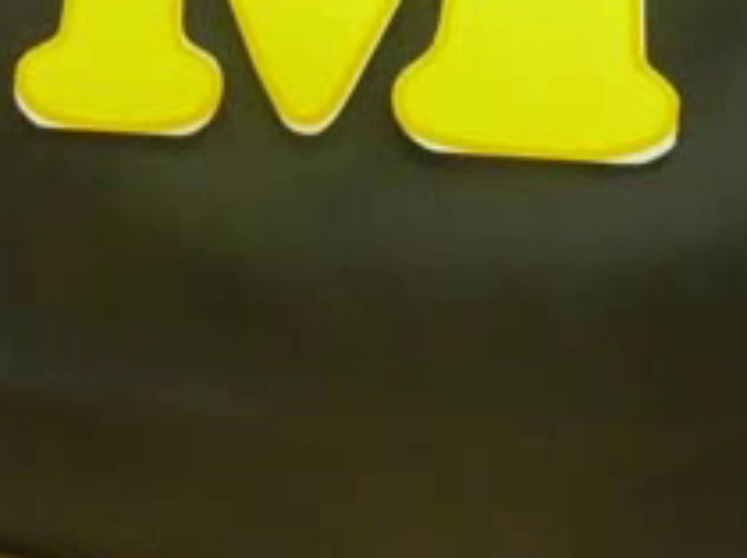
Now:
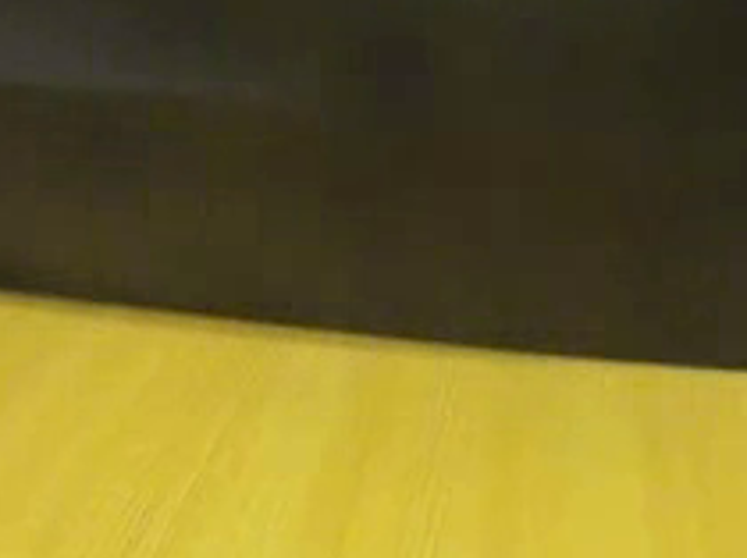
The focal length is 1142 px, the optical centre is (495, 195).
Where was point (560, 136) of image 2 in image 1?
[502, 422]
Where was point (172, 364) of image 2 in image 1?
out of view
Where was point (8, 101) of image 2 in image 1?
out of view
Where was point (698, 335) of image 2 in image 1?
out of view
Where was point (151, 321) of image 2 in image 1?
out of view
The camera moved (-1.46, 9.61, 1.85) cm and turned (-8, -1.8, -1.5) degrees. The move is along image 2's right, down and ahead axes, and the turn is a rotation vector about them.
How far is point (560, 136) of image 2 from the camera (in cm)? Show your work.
Match in image 1: (502, 422)
Lens distortion: too large to triangulate
Depth: about 65.2 cm
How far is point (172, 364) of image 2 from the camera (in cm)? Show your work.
Match in image 1: out of view, so can't triangulate
Depth: about 66.0 cm
